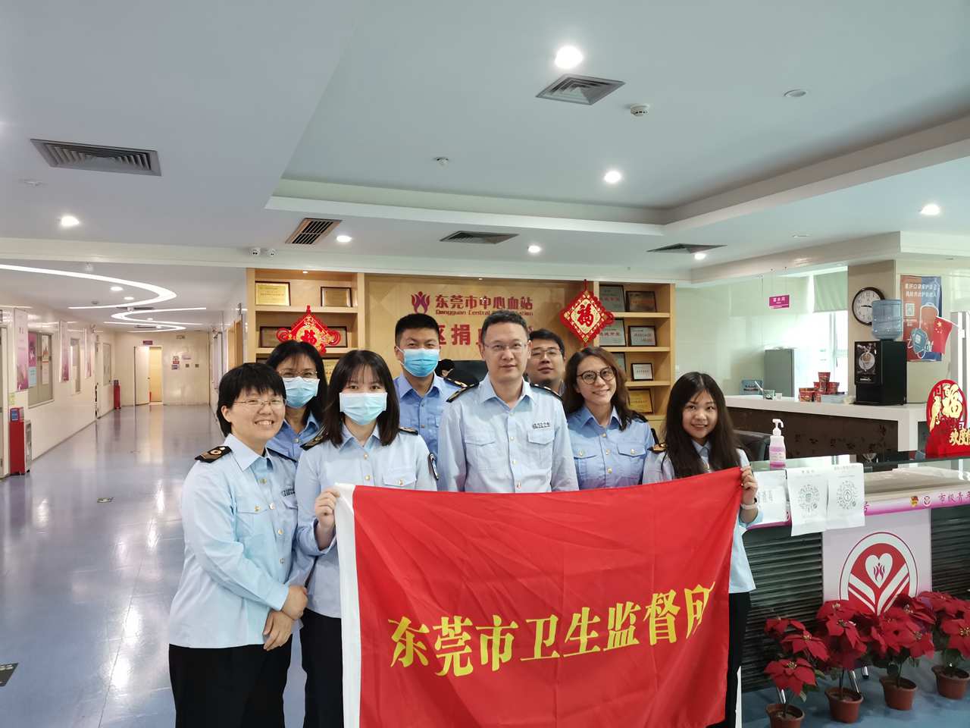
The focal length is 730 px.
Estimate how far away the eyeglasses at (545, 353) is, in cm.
295.0
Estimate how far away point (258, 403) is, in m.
2.00
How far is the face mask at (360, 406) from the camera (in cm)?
212.0
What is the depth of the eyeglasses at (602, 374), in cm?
266.5
